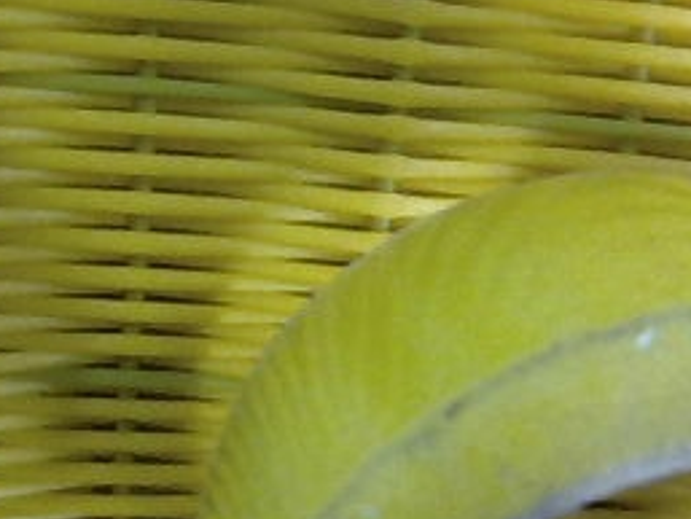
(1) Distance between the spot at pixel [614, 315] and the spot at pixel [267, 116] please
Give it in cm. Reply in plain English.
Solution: The spot at pixel [614, 315] and the spot at pixel [267, 116] are 9 cm apart.
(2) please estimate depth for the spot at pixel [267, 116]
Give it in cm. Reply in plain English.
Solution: The spot at pixel [267, 116] lies at roughly 20 cm from the camera.
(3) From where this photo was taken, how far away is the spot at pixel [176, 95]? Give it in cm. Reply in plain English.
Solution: The distance between the lens and the spot at pixel [176, 95] is 19 cm.
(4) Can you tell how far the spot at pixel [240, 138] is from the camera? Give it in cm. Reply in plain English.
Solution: The spot at pixel [240, 138] lies at roughly 20 cm from the camera.
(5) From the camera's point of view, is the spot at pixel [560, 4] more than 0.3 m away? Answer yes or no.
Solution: no
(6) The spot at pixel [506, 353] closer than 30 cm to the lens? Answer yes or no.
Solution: yes
